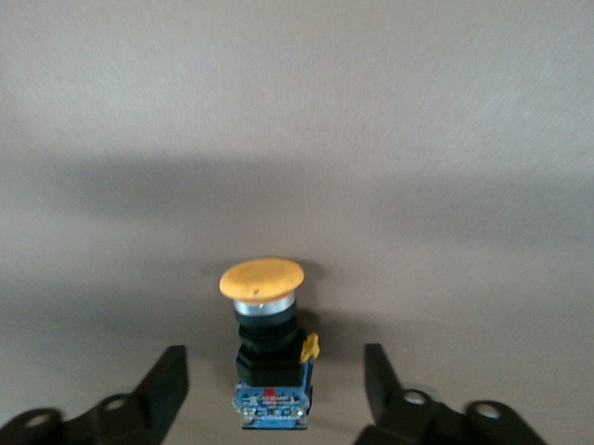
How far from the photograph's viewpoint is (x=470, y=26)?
152mm

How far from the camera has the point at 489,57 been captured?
15.3cm

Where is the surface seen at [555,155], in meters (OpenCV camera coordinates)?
(0.113, -0.030, 0.157)

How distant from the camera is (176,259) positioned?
0.622 feet

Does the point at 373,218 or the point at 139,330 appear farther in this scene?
the point at 139,330

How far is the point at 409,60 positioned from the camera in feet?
0.516

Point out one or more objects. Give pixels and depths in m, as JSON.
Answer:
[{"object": "button", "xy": [266, 344], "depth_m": 0.159}]

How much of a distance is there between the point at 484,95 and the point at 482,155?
26 mm

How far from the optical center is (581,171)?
6.16 inches

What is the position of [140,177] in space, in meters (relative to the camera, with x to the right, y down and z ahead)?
(-0.081, -0.024, 0.182)

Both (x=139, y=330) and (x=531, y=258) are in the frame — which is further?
(x=139, y=330)

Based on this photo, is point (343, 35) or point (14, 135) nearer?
point (343, 35)

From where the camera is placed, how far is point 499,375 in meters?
0.180

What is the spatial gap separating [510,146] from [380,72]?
0.218ft

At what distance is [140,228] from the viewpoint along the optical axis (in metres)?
0.189

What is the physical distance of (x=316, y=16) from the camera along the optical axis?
0.511ft

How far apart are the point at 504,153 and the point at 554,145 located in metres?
0.021

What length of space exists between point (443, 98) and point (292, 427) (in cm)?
16.6
